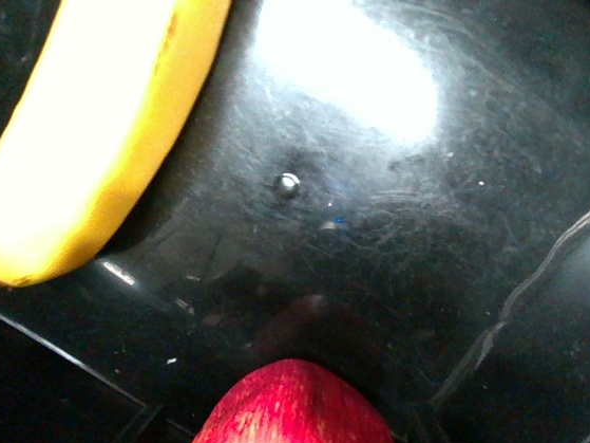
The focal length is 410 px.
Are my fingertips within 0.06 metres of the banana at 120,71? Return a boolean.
false
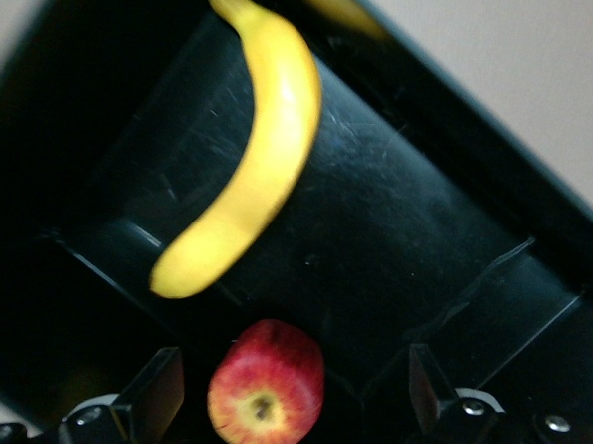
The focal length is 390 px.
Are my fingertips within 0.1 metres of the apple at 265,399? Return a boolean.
true
